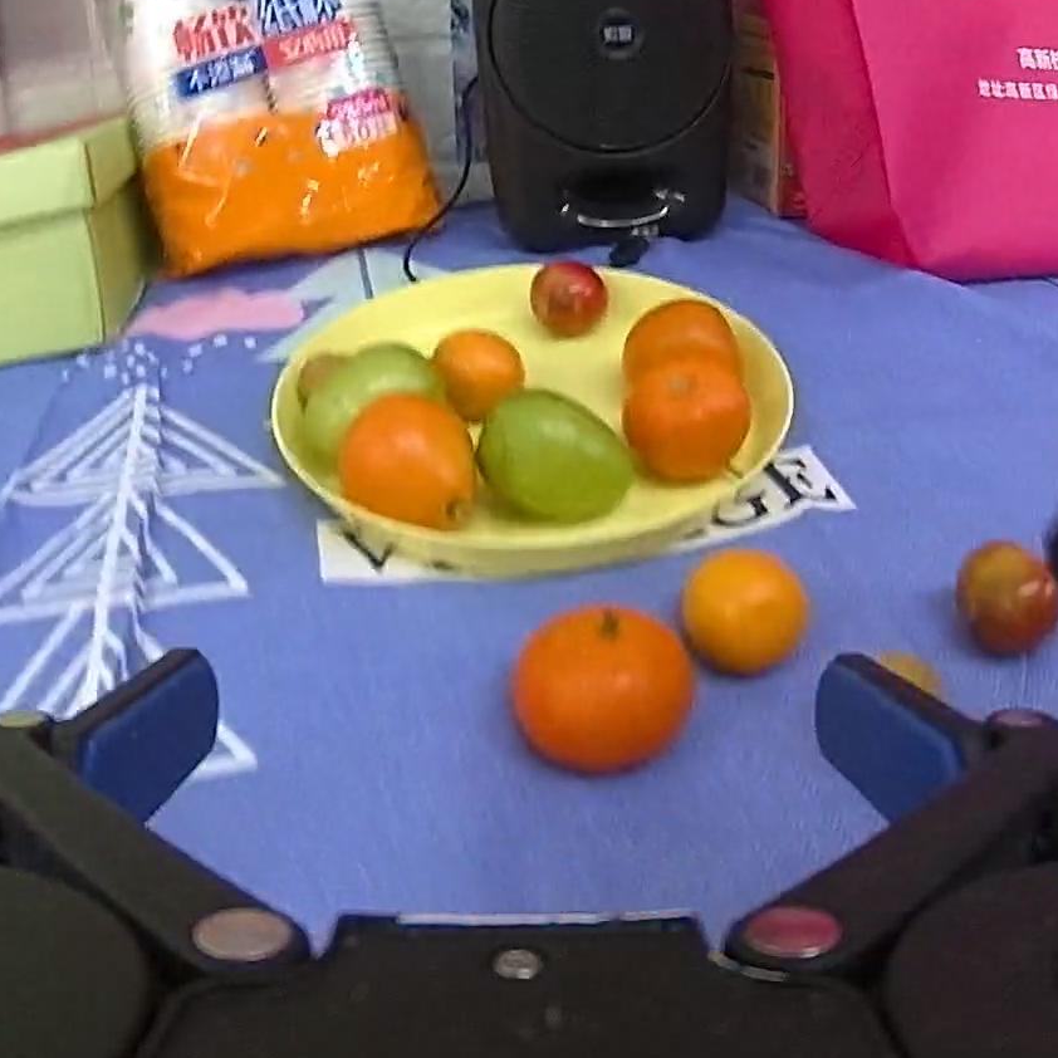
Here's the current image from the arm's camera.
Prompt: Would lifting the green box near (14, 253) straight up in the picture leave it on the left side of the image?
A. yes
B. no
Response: A

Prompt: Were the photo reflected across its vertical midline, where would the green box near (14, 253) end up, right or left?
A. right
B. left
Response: A

